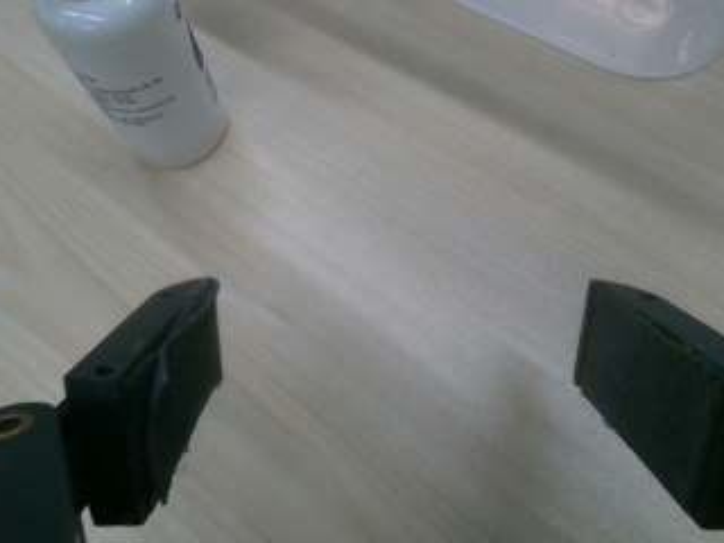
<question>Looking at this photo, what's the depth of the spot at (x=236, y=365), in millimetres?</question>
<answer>123</answer>
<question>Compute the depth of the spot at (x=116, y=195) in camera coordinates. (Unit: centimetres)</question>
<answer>14.2</answer>
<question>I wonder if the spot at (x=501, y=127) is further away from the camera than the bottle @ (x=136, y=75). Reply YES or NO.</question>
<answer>YES</answer>
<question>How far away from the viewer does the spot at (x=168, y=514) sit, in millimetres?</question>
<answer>110</answer>
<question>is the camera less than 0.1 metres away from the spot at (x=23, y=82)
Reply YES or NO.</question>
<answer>NO</answer>
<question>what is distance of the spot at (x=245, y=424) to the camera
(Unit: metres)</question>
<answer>0.117</answer>
